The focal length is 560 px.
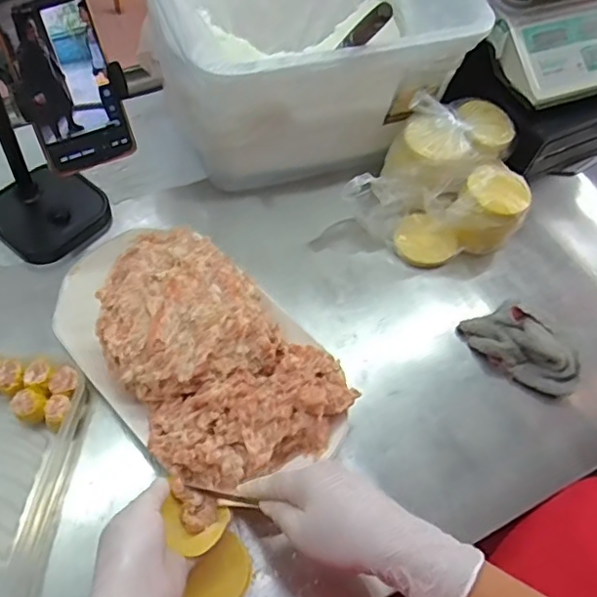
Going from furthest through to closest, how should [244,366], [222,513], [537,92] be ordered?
[537,92] > [244,366] > [222,513]

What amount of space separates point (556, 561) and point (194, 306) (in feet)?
1.289

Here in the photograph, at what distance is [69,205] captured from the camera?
0.663 metres

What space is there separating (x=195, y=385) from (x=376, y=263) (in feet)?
0.967

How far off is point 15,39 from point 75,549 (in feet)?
1.403

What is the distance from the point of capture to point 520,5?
69.0 centimetres

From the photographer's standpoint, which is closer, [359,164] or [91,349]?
[91,349]

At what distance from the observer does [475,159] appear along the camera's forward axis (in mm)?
683

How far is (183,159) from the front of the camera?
29.07 inches

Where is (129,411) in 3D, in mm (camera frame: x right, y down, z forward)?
(-162, 108, 523)

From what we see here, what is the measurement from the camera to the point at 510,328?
0.623 m

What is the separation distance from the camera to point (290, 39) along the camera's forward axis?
799mm

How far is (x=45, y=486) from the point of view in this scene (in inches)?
19.74

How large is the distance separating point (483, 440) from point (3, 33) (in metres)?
0.579

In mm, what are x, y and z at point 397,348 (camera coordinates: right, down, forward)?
(108, 55, 628)

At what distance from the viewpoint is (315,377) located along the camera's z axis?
0.543 meters

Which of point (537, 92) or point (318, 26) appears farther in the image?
point (318, 26)

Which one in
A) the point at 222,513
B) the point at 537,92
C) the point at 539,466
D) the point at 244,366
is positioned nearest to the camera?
the point at 222,513

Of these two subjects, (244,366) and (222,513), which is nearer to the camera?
(222,513)

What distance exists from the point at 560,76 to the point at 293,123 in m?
0.332

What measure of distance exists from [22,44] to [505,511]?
615mm

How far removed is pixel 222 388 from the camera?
508mm

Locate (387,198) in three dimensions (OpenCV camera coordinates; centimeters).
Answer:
(10.4, -11.8, 66.3)
